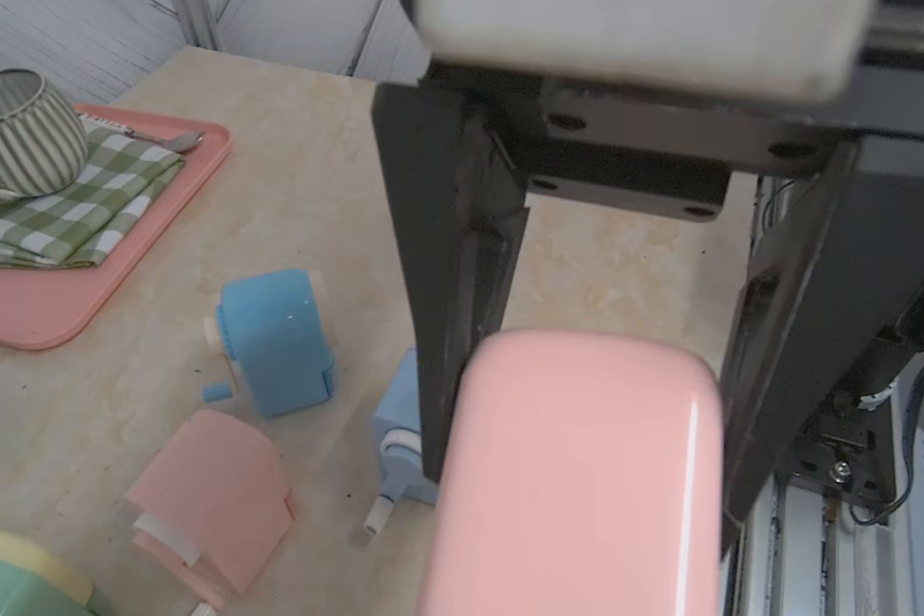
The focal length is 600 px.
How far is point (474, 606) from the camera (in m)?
0.10
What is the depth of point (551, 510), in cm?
10.3
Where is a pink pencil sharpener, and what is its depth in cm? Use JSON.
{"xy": [575, 553], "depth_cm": 9.9}
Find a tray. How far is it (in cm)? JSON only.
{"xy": [25, 309], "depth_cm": 46.3}
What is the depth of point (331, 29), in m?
0.70
